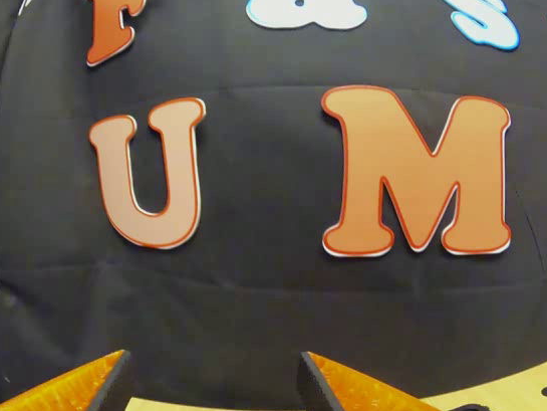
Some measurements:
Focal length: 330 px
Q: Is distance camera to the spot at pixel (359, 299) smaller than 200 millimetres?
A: no
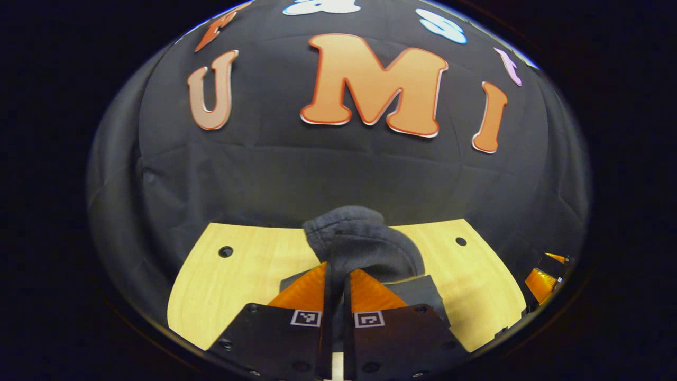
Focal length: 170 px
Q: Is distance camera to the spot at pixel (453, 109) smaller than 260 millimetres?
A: no
